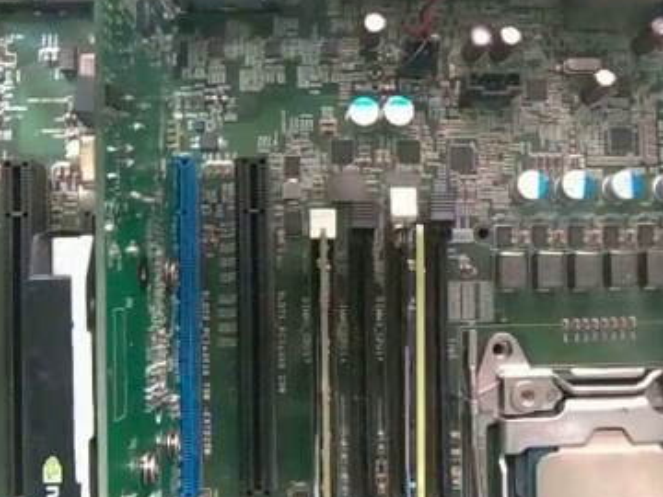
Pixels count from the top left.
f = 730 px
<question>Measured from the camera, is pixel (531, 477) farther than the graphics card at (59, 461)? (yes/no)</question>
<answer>yes</answer>
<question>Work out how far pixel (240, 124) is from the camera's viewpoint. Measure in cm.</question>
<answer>Depth: 20.4 cm.</answer>
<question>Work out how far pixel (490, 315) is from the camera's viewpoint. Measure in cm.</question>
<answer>Depth: 20.1 cm.</answer>
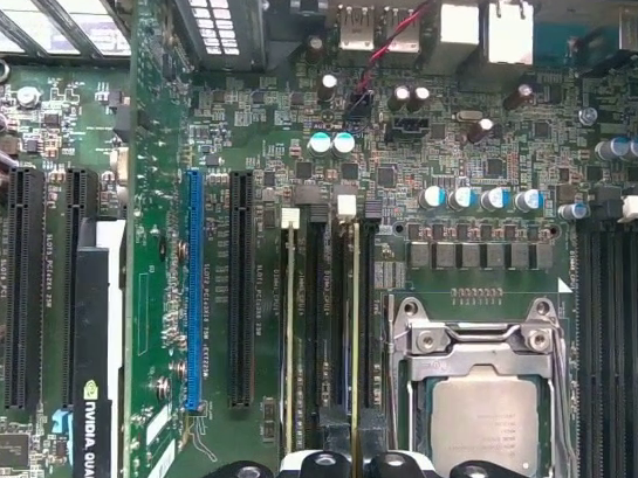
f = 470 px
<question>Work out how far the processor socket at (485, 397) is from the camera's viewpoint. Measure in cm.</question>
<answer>Depth: 18.0 cm.</answer>
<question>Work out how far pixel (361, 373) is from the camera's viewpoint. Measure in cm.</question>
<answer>Depth: 18.1 cm.</answer>
